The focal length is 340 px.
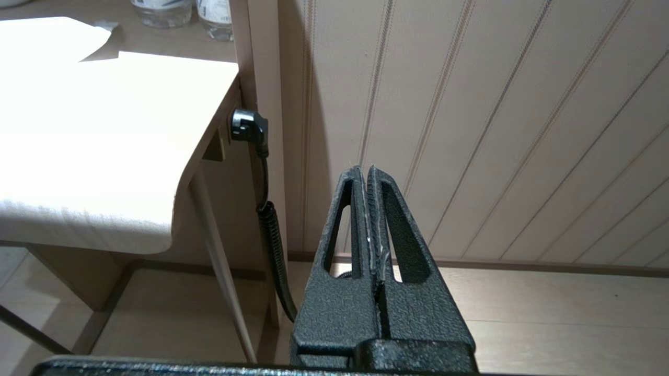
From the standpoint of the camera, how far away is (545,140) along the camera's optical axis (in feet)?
2.399

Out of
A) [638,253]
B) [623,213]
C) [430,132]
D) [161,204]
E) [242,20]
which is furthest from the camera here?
[638,253]

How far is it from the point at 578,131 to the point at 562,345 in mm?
674

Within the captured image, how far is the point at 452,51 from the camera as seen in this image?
0.582m

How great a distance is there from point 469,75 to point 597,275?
0.976 metres

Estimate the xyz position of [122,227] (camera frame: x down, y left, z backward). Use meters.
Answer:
(0.031, 0.166, -0.259)

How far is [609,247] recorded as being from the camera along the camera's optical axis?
1.056 m

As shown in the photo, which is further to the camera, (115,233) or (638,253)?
(638,253)

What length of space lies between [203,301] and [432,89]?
89.8 cm

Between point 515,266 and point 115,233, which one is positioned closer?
point 115,233

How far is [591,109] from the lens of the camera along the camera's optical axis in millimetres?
672

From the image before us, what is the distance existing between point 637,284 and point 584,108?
84.7cm

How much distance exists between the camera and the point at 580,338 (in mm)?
1011

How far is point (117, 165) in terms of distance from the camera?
0.885 feet

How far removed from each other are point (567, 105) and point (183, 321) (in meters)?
1.119

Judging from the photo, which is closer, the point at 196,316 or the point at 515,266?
the point at 196,316

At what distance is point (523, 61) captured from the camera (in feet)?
1.956

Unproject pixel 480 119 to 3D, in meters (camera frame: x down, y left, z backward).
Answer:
(-0.142, -0.295, -0.691)

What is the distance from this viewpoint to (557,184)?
33.07 inches

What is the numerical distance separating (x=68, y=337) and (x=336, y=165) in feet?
2.938

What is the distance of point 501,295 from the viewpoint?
3.550 feet

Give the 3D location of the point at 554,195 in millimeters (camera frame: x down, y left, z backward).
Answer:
(18, -567, -872)

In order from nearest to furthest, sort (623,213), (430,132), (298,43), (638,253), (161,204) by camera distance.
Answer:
(161,204) < (298,43) < (430,132) < (623,213) < (638,253)
